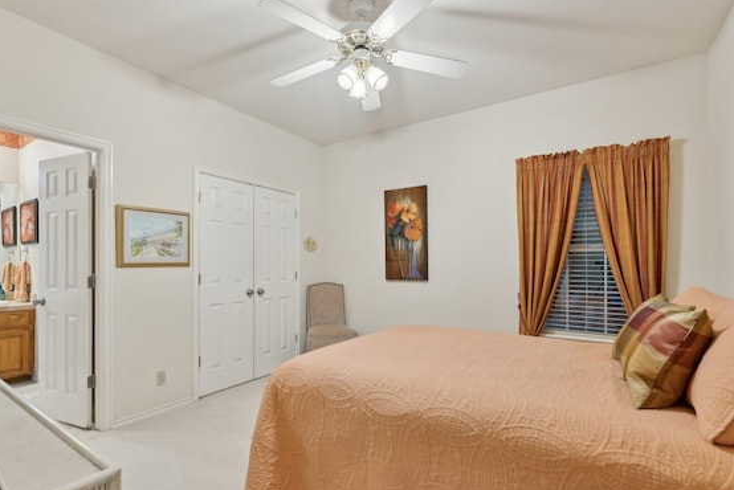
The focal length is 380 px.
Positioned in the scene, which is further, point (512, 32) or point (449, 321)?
point (449, 321)

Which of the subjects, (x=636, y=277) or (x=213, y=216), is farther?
(x=213, y=216)

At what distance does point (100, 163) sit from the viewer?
2.77 meters

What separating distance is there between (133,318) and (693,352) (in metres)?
3.29

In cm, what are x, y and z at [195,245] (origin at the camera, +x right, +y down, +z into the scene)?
(-152, 1, 336)

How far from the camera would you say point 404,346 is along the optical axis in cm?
223

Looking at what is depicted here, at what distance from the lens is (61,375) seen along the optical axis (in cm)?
283

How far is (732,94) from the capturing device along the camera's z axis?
241 cm

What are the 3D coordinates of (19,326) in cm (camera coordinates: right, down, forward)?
(-352, 83, 375)

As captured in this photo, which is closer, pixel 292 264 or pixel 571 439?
pixel 571 439

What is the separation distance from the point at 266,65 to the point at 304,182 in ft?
5.84

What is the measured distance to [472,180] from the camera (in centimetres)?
386

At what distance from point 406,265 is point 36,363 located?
399cm

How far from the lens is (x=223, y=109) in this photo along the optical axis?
12.0 feet

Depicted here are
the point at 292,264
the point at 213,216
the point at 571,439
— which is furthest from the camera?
the point at 292,264

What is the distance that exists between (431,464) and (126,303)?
255 centimetres

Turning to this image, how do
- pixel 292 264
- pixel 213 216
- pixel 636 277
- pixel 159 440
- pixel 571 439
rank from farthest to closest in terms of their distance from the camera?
pixel 292 264 → pixel 213 216 → pixel 636 277 → pixel 159 440 → pixel 571 439

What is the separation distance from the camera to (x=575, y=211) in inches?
130

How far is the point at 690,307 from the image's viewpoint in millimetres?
1486

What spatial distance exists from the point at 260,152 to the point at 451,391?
337 centimetres

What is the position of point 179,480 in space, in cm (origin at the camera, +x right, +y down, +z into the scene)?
(-106, 133, 210)

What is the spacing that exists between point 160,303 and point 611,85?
409cm

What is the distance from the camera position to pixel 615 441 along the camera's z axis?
112 cm
